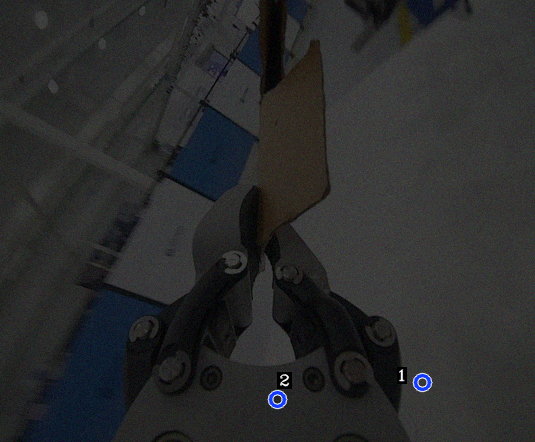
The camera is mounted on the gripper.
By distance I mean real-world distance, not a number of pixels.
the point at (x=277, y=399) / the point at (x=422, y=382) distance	0.29m
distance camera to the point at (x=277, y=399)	0.06m
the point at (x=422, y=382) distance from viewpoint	0.26m
